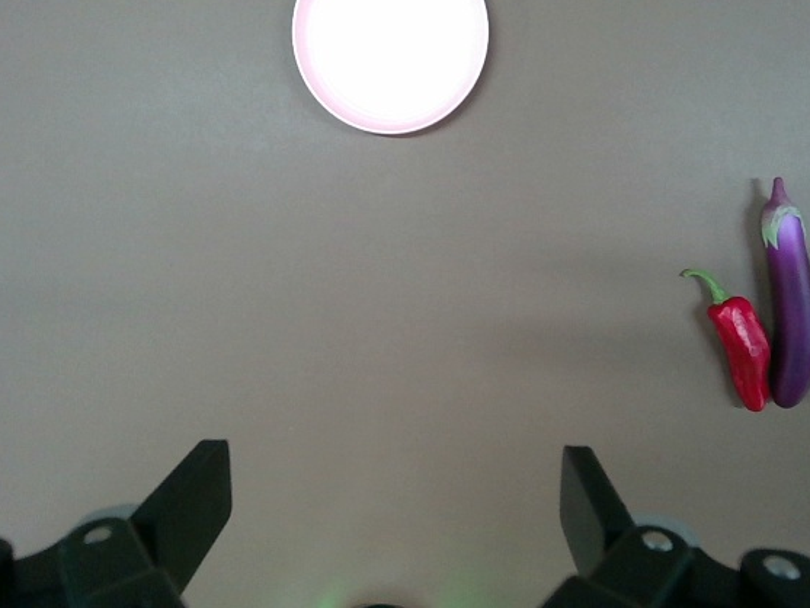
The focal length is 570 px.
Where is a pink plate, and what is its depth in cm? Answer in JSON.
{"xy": [390, 22], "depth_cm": 58.0}
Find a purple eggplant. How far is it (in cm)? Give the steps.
Position in the image: (794, 360)
Edges: (786, 192), (798, 404)
Apparent size = √((798 − 786)² + (404 − 192)²) = 212 px
Physical size ≈ 23.1 cm
Distance = focal length × physical size / apparent size = 570 × 23.1 / 212 = 62.1 cm
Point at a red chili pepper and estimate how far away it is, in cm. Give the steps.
Position in the image: (742, 335)
Edges: (709, 273), (769, 398)
Apparent size = √((769 − 709)² + (398 − 273)²) = 139 px
Physical size ≈ 15.5 cm
Distance = focal length × physical size / apparent size = 570 × 15.5 / 139 = 63.6 cm
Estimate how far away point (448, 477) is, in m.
0.667
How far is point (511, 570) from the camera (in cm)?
68.3
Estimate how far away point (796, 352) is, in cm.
59.4
